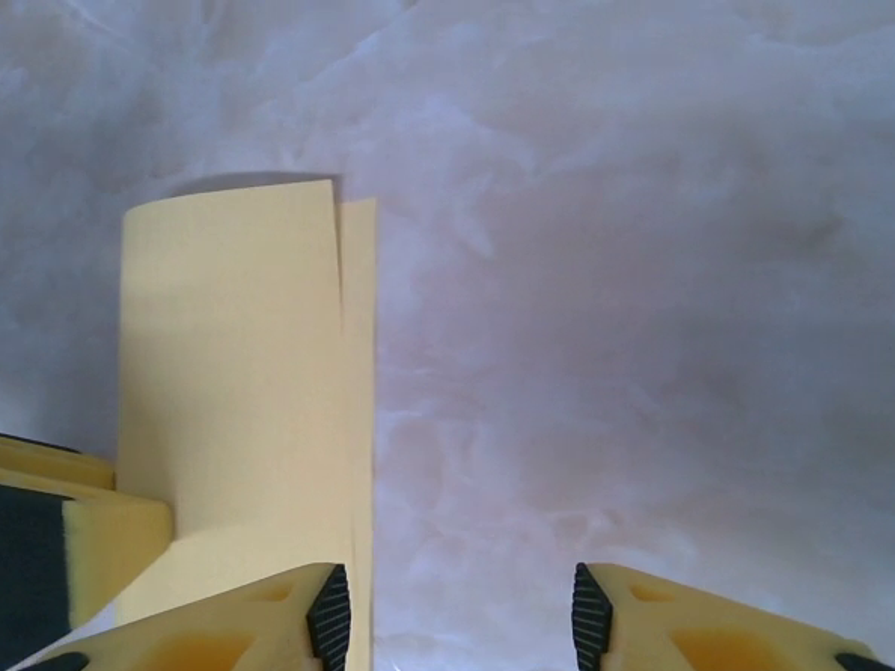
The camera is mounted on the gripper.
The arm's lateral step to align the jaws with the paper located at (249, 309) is 7.3 cm to the left.
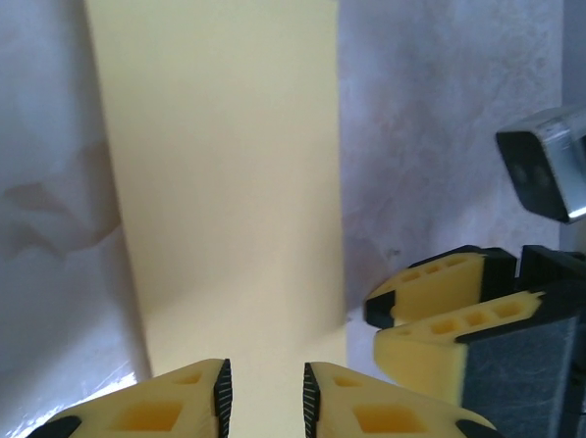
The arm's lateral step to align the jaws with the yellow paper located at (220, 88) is 1.7 cm to the left.
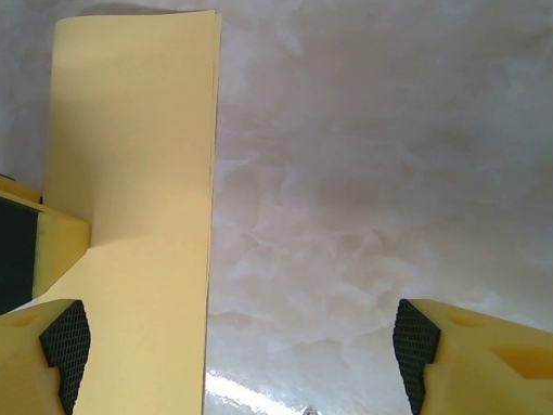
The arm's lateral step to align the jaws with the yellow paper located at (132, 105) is 5.4 cm to the left.
